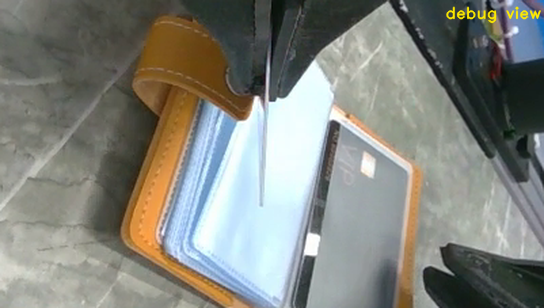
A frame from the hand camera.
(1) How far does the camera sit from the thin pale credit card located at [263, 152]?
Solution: Roughly 200 mm.
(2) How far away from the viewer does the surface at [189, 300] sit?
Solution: Roughly 190 mm.
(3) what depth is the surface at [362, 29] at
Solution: Roughly 321 mm.
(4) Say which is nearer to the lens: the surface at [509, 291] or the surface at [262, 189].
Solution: The surface at [262, 189].
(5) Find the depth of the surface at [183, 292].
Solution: Roughly 188 mm.
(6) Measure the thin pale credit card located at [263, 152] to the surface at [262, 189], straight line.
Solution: Roughly 12 mm.
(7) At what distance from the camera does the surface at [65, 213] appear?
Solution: Roughly 154 mm.
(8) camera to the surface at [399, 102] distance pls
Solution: Roughly 354 mm.
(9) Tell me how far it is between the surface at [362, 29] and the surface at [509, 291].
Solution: Roughly 155 mm.
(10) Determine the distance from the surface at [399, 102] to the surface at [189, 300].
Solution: Roughly 209 mm.
